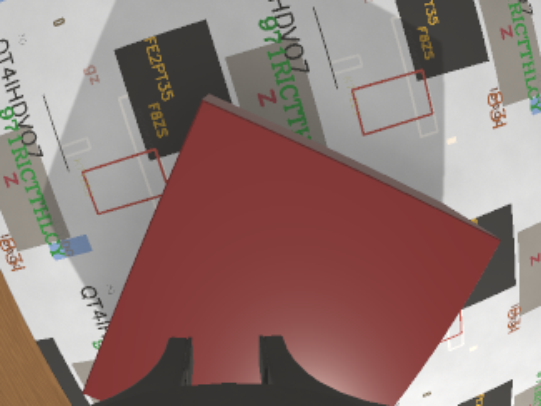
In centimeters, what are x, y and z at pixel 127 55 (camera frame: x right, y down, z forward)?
(-7.9, -8.2, 22.7)

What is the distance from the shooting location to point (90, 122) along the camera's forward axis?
0.772ft

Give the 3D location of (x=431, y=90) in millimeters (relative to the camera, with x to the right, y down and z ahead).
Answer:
(99, -66, 250)

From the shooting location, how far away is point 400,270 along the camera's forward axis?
0.202 metres

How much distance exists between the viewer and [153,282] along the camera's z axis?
191 millimetres

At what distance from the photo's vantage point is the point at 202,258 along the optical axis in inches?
7.50

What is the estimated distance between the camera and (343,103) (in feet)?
0.811

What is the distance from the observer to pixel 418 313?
0.689ft

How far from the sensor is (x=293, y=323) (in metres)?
0.204

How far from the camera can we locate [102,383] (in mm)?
205
